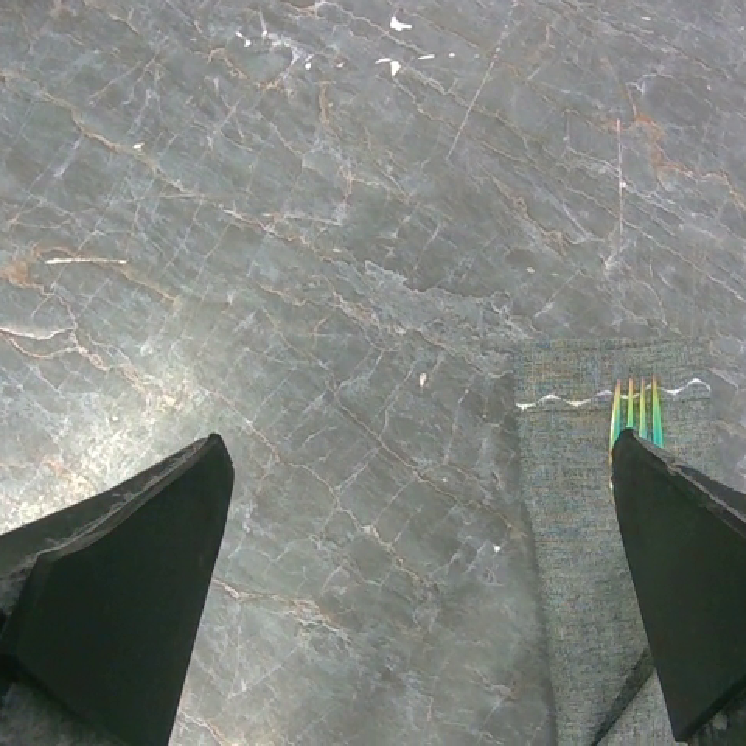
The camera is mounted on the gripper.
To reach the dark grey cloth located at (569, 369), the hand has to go right.
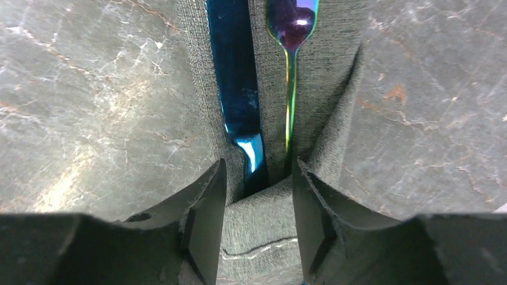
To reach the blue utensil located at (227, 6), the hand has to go left.
